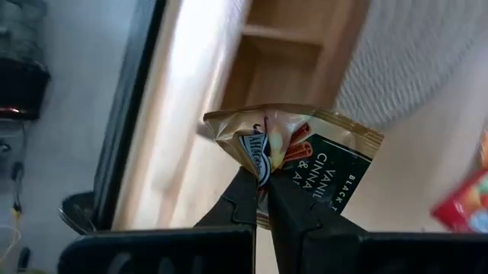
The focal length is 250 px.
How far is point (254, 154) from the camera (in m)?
0.10
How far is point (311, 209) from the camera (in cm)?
6.9
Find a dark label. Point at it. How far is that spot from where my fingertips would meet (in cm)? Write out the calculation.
Where the fingertips would meet: pixel (268, 182), depth ≈ 11.0 cm
Dark label: pixel (328, 172), depth ≈ 10.2 cm
Forward = object depth - fingertip depth = 10.2 - 11.0 = -0.8 cm
Right of the fingertips ≈ 2.4 cm
Down from the fingertips ≈ -0.5 cm
Total distance = √(forward² + right² + down²) = √((-0.8)² + 2.4² + (-0.5)²) = 2.6 cm
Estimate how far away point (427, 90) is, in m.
0.17
